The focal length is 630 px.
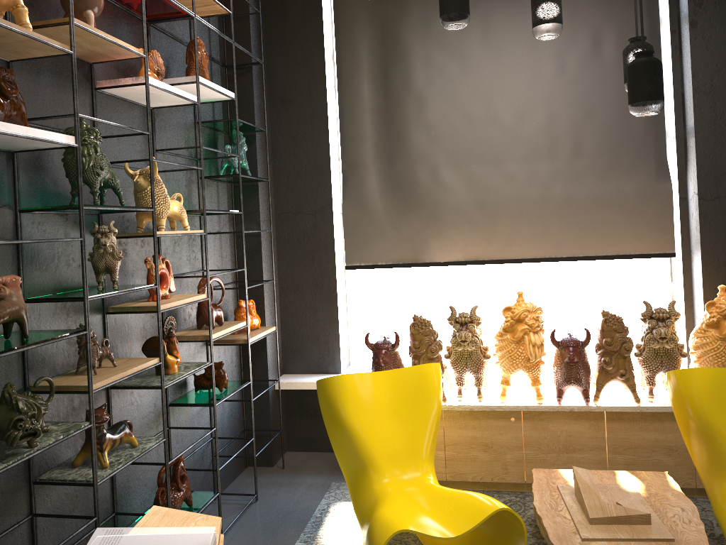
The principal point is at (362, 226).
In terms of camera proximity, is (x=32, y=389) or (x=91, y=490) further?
(x=91, y=490)

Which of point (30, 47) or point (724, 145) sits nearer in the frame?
point (30, 47)

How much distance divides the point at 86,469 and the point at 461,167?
2.88m

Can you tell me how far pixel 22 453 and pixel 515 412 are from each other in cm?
260

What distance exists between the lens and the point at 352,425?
2.97m

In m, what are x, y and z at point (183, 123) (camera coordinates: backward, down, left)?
(-3.65, -0.60, 1.04)

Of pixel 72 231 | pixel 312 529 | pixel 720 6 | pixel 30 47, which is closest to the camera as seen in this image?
pixel 30 47

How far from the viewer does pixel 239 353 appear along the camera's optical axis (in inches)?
168

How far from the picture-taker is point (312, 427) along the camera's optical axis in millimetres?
4515

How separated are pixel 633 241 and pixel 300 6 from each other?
281 centimetres

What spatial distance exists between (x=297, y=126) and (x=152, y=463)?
2.52 meters

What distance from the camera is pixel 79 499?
2.59 metres

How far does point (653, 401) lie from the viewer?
11.6 feet

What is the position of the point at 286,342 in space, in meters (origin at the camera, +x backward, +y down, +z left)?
(-4.55, 0.84, 0.56)

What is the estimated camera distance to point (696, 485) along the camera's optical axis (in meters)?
3.45

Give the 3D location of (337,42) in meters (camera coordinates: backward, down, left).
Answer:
(-4.46, -1.31, 0.18)

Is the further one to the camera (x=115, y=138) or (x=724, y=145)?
(x=724, y=145)

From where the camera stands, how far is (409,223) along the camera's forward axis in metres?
4.36

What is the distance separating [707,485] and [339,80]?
3.24 meters

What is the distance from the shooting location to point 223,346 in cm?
402

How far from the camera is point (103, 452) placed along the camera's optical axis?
2419mm

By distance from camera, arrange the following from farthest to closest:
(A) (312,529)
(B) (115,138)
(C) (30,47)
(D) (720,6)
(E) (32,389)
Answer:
(D) (720,6) → (A) (312,529) → (B) (115,138) → (E) (32,389) → (C) (30,47)

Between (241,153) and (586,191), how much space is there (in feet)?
7.43
